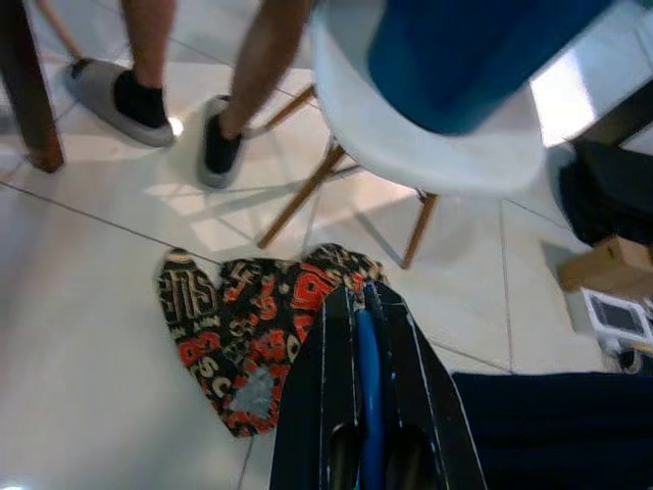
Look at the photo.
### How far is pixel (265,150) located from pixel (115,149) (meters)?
0.326 m

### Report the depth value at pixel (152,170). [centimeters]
86.5 cm

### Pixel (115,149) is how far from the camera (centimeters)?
85.4 cm

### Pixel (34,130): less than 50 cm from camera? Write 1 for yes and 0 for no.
0

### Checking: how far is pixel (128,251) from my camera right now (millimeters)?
771 mm

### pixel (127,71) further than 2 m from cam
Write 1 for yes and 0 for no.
0

